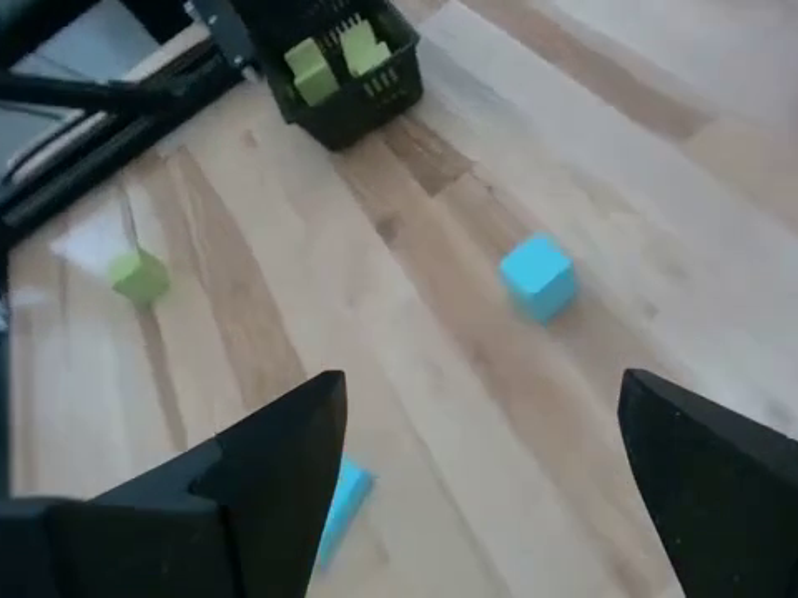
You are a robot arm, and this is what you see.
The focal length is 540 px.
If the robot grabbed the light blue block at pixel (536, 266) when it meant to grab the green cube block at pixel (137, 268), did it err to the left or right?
right
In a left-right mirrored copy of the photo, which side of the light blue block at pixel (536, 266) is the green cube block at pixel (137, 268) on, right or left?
right
